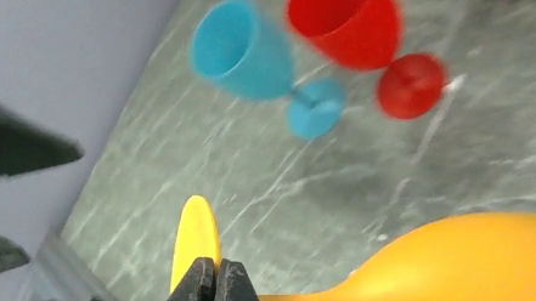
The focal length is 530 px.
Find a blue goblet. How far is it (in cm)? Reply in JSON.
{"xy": [248, 64], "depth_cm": 47.1}
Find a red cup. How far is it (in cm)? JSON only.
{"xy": [340, 0], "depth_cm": 46.9}
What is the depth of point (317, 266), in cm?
55.2
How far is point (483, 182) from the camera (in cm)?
46.9
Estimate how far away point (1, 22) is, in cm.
71.0
